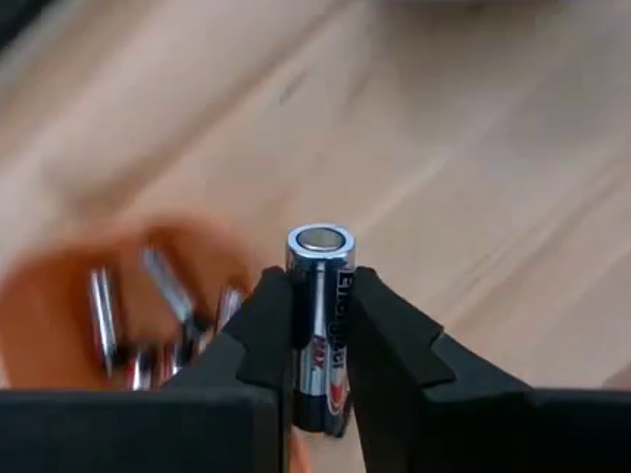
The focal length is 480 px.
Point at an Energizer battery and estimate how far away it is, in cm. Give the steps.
Pixel: (321, 244)
Edges: (319, 224), (319, 431)
Size in the image = 431 - 224 = 207 px
True size ~ 4.3 cm
Distance from the camera = focal length * true size / size in the image = 480 * 4.3 / 207 = 10.0 cm
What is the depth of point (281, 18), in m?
0.231
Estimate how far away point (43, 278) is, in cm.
20.6
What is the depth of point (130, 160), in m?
0.241
